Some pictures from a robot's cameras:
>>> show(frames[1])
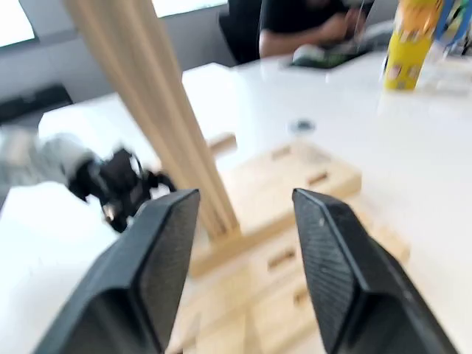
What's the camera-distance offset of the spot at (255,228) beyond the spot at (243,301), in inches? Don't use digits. two inches
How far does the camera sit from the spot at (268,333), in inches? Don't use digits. seven inches
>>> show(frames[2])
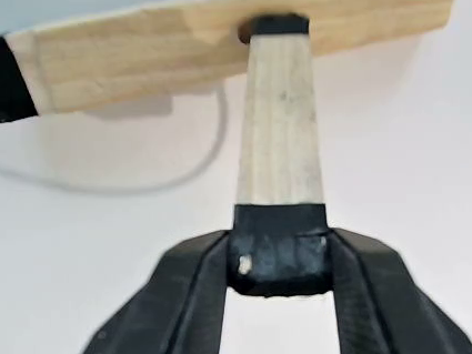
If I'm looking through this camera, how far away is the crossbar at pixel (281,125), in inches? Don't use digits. four inches
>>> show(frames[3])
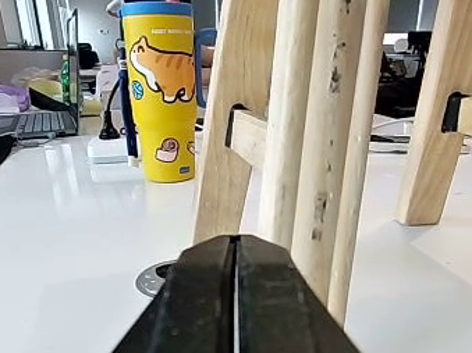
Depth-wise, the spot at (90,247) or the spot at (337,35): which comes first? the spot at (337,35)
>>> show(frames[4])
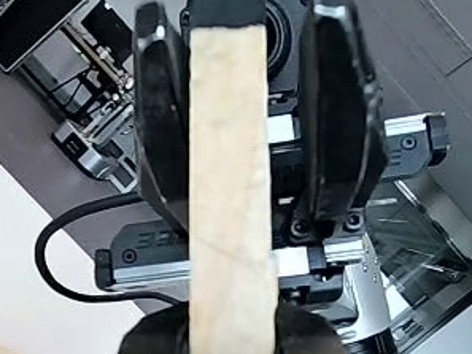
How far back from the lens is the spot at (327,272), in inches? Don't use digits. five inches
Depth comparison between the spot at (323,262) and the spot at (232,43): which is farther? the spot at (323,262)
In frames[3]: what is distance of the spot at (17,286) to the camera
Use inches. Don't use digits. eleven inches
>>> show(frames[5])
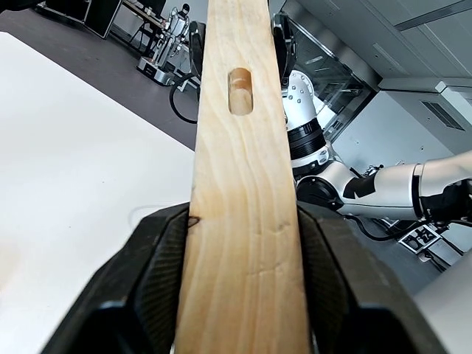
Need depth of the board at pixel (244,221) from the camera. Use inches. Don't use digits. three inches
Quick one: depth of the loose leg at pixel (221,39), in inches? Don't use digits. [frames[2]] seven inches
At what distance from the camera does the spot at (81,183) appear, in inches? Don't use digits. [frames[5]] eleven inches
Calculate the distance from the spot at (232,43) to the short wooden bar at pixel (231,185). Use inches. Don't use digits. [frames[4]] one inch
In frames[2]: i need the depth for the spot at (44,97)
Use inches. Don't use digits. six inches
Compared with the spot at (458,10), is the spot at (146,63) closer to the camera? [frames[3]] nope
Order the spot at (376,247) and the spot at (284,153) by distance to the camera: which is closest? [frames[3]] the spot at (284,153)
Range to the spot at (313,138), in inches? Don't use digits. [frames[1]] seventeen inches
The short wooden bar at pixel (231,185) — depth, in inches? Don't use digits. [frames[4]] three inches
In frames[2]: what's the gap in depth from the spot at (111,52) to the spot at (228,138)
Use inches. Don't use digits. two inches
